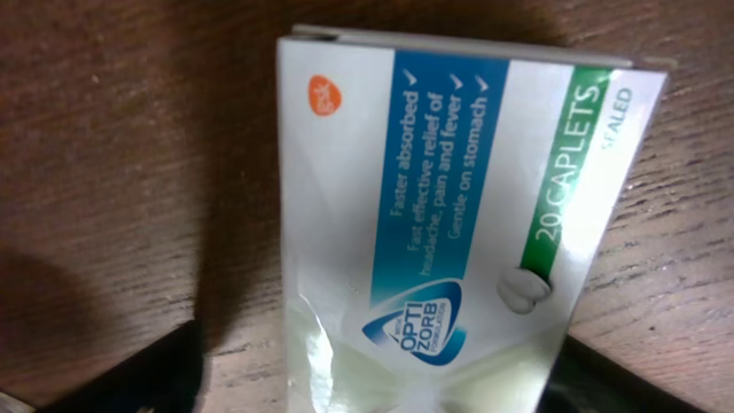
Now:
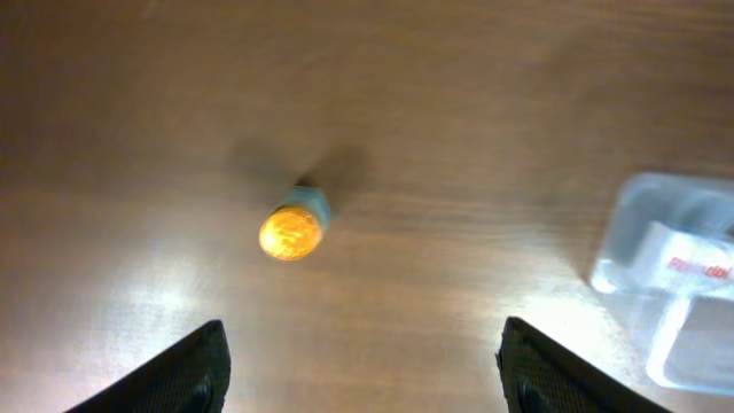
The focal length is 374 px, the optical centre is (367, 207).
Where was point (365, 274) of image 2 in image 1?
out of view
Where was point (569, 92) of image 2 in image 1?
out of view
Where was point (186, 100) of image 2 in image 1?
out of view
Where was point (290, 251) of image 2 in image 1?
out of view
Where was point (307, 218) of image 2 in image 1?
out of view
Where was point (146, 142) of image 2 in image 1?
out of view
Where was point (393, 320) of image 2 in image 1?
out of view
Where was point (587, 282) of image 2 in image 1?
out of view
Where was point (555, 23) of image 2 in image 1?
out of view
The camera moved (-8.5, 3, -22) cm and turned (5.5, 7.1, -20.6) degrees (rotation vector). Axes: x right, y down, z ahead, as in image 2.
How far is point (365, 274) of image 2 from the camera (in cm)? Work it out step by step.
Match in image 1: out of view, so can't triangulate
Depth by eye ≈ 33.4 cm
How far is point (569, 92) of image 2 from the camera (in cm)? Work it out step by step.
Match in image 1: out of view, so can't triangulate
Depth by eye ≈ 27.8 cm
